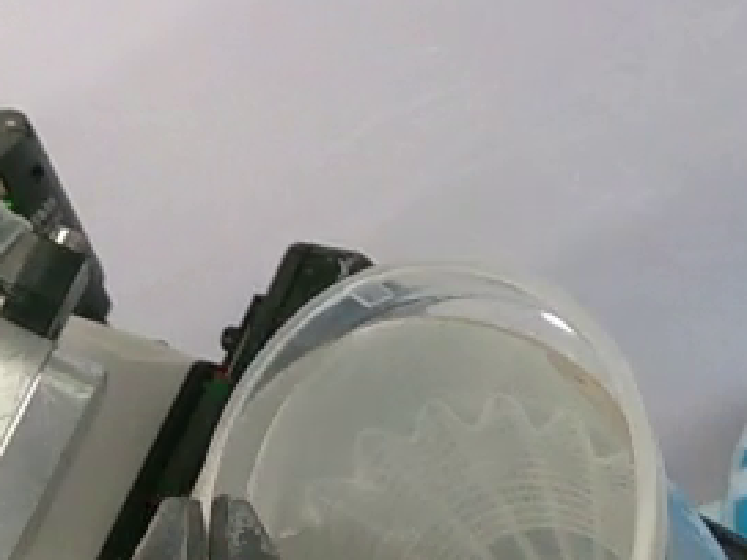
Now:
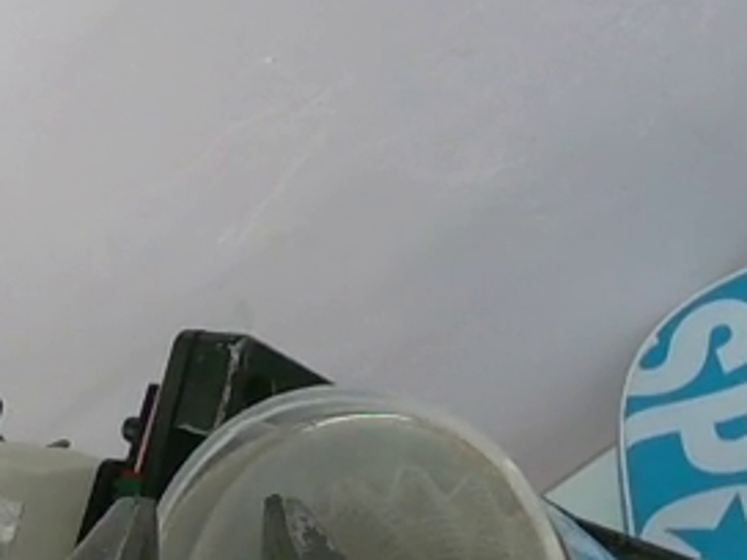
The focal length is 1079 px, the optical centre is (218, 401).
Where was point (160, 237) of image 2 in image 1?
[292, 211]
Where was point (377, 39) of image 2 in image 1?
[545, 44]
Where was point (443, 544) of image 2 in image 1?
moved
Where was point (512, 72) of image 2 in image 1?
[678, 97]
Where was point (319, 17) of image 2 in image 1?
[489, 13]
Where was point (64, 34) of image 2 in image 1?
out of view
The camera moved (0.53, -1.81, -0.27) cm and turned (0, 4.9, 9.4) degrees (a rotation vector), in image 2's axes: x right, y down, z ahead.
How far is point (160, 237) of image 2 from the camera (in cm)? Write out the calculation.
Match in image 1: (292, 211)
Lens distortion: small
With the camera's turn undone = (292, 211) rotated by (0, -4.9, -9.4) degrees = (168, 209)
Parallax in y = 209 - 237 = -28 px
Pixels from centre = 209 - 401 = -192 px
Depth = (focal length * move down - pixels from centre * move ahead) / parallax = (1079 * (-1.81) - (-192) * (-0.27)) / (-28) = (-1952.99 - 51.84) / (-28) = -2004.83 / (-28) = 71.6 cm
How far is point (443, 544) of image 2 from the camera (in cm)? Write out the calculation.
Match in image 1: it moved, so can't triangulate
Depth by eye ≈ 14.8 cm
